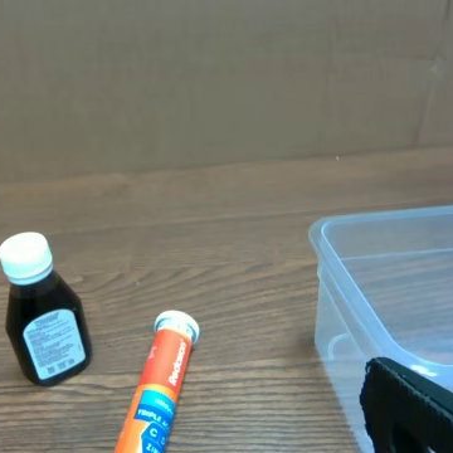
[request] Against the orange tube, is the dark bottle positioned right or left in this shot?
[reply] left
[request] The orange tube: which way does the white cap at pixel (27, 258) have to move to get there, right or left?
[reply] right
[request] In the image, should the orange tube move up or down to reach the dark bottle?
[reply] up
